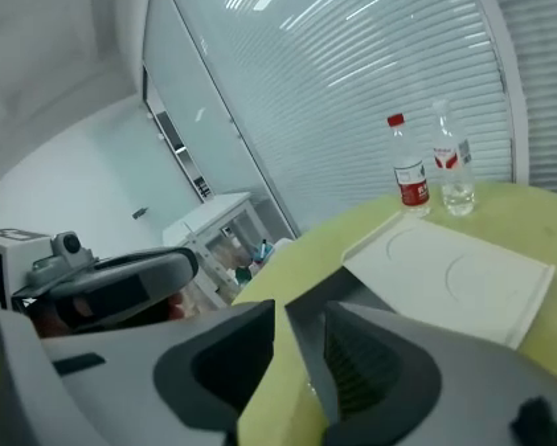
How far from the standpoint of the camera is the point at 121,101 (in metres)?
2.100

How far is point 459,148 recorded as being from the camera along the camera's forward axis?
0.840 feet

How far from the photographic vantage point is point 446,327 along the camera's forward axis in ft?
0.473

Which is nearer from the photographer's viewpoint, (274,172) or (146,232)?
(274,172)

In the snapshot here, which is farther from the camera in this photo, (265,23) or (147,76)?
(147,76)

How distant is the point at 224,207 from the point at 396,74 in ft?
3.749

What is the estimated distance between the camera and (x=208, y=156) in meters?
1.579

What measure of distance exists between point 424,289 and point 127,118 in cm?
336.5

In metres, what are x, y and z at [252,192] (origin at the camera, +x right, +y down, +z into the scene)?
(-0.186, -0.211, 1.379)

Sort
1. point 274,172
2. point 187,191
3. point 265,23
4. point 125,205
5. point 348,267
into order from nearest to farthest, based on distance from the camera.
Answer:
point 348,267, point 265,23, point 274,172, point 125,205, point 187,191

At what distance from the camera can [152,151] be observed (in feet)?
8.038

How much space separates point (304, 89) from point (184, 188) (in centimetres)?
258.9

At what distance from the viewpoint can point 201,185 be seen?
2.897 meters

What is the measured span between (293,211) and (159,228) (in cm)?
227.6

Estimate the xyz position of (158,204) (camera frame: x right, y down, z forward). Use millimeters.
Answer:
(-1674, -231, 2570)

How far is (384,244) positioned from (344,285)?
93mm

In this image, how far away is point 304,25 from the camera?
44.5 cm

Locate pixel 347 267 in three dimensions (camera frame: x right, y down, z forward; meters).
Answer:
(0.104, 0.070, 0.291)

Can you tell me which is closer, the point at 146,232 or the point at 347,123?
the point at 347,123

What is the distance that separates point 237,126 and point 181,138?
3.722 ft

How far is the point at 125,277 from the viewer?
4.34 inches

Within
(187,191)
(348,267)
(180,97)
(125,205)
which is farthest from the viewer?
(187,191)

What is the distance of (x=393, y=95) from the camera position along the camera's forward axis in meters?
0.423
